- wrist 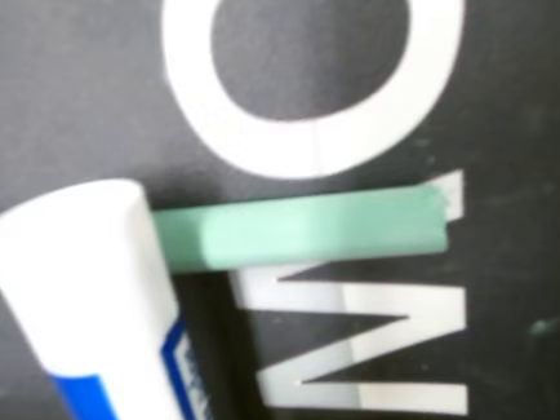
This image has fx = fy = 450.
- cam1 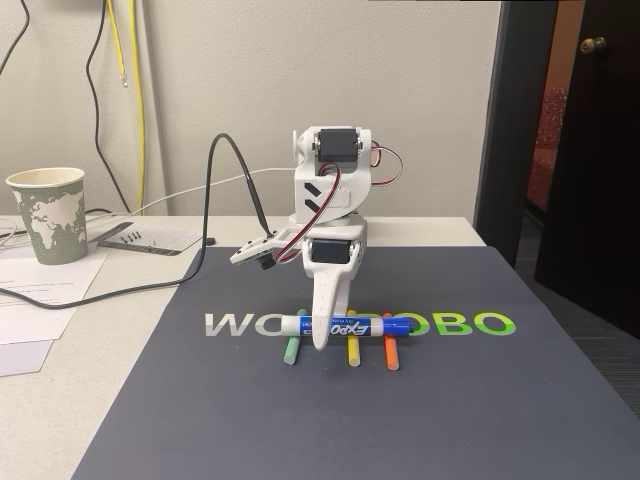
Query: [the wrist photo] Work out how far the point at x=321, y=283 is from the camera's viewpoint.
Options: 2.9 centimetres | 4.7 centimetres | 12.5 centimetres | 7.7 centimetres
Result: 7.7 centimetres
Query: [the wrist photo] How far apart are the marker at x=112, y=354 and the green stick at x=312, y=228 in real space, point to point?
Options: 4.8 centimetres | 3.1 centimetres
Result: 3.1 centimetres
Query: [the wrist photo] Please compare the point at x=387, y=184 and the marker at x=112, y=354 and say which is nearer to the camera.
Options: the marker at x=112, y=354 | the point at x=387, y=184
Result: the marker at x=112, y=354
